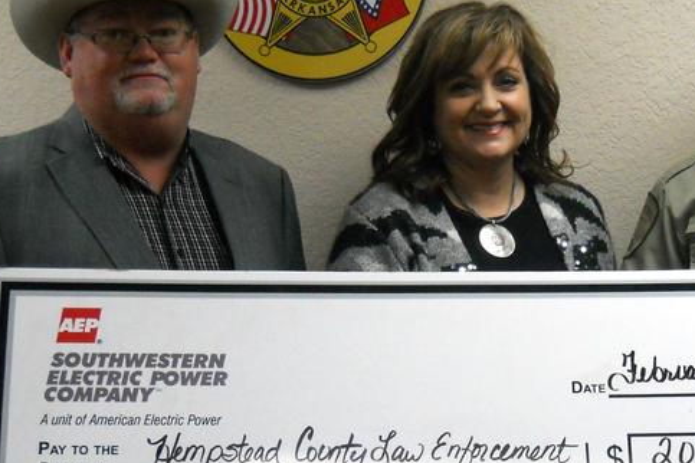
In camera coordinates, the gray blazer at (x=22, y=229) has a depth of 161cm.
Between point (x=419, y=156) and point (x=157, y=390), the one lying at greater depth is point (x=419, y=156).
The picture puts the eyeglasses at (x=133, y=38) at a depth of 168cm.
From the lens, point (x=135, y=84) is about 166cm away.
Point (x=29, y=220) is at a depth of 161cm.
